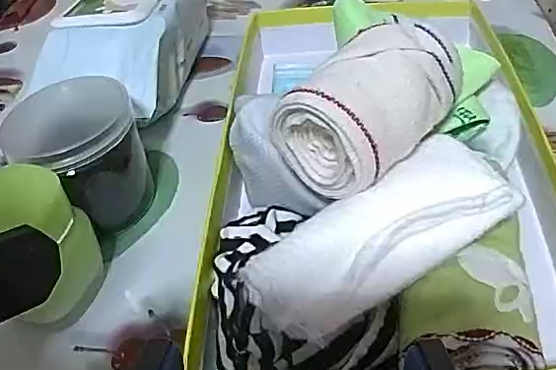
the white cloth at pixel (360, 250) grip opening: 3.6 cm
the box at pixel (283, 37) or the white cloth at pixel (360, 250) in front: The white cloth
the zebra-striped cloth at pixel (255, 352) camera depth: 20.2 cm
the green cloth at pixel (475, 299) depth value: 19.8 cm
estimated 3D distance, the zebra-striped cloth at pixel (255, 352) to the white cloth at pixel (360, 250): 5.0 cm
